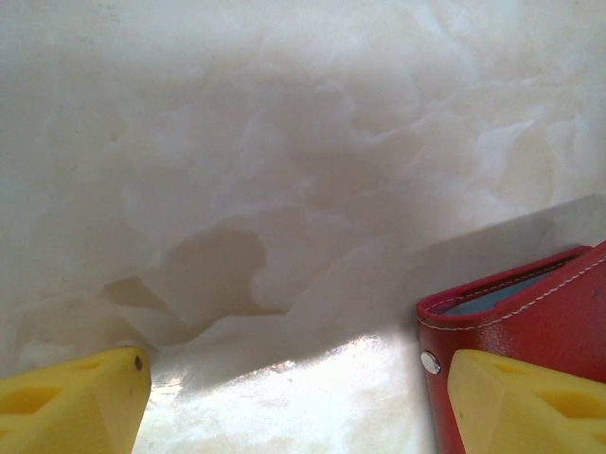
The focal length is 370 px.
Operator: Could you estimate how far the surface at column 525, row 37 is from the camera in cm? Roughly is fine. Digits only.
Robot: 11
Operator: Could you estimate how far the surface at column 44, row 200 is from the camera in cm? Roughly is fine. Digits only.
Robot: 8
Operator: Could you estimate how far the surface at column 556, row 51 is from the camera in cm? Roughly is fine. Digits only.
Robot: 11
Operator: Could you estimate how far the surface at column 557, row 276 is from the camera in cm? Roughly is fine. Digits only.
Robot: 10
